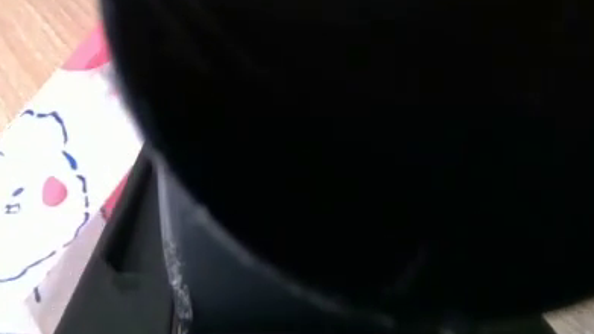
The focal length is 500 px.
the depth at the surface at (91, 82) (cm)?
Somewhere near 15.8 cm.
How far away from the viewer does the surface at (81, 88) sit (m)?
It's 0.158 m away.
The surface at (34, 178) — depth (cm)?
Around 16.8 cm.
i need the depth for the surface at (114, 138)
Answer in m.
Approximately 0.172 m.
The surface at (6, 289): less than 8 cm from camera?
no
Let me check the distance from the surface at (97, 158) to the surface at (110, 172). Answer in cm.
It comes to 0.8 cm.
